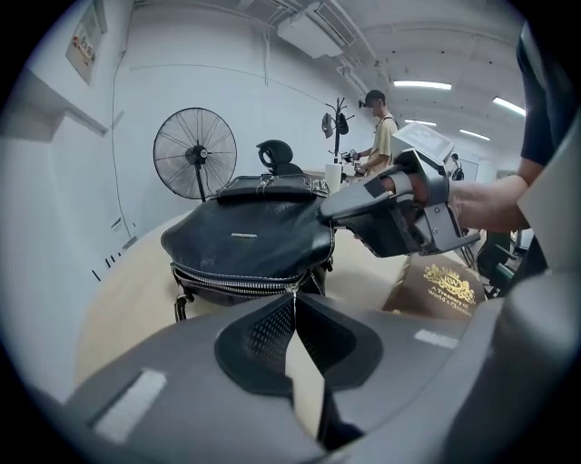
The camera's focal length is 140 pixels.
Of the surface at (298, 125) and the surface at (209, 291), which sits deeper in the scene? the surface at (298, 125)
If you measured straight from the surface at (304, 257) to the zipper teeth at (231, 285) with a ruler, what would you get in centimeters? 7.5 cm
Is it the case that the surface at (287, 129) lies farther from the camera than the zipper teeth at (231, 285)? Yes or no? yes
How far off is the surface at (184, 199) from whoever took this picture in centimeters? 111.6 cm
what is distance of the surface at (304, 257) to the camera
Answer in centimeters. 13.0 cm
